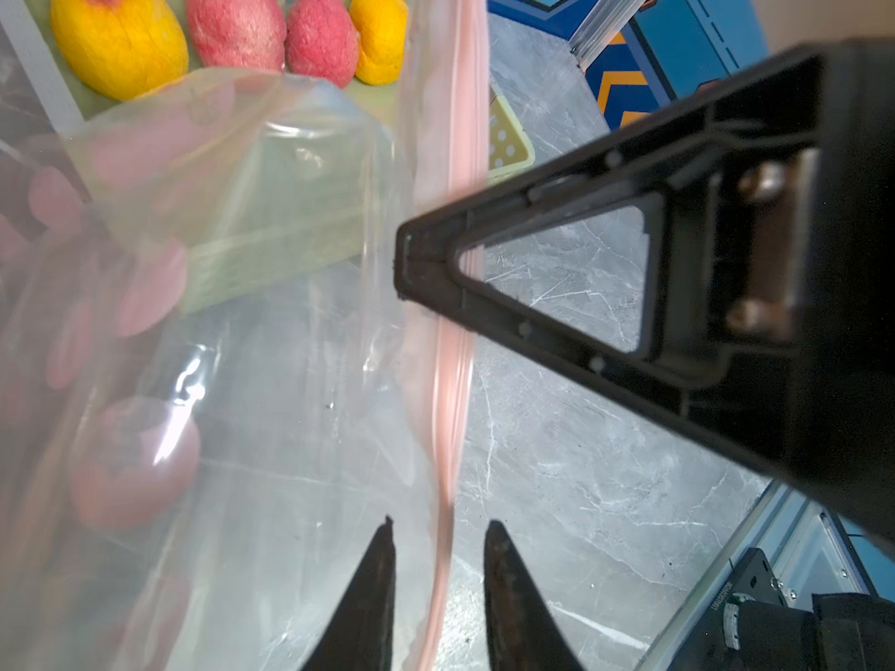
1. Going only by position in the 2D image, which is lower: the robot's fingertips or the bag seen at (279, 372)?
the robot's fingertips
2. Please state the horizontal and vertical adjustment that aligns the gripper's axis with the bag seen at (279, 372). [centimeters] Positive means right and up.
[-10.7, -4.7]
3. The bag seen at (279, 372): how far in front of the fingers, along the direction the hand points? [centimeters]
14.5
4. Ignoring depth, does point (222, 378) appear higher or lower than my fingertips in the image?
higher
